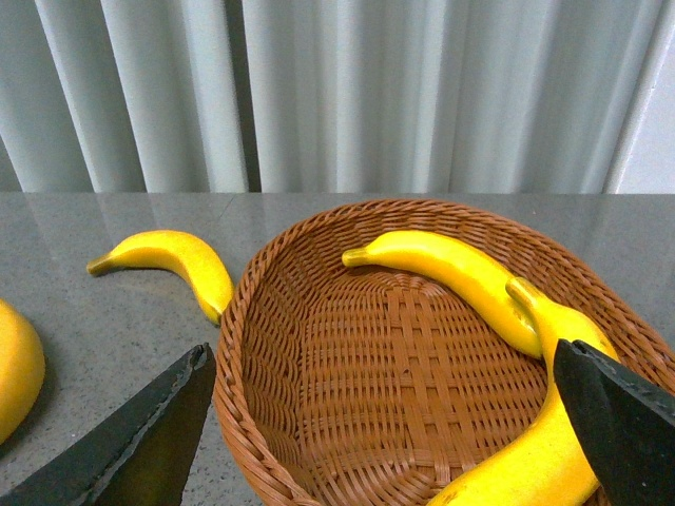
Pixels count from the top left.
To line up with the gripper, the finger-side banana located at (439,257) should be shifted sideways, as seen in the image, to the left.
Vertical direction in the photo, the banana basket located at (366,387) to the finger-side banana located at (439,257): up.
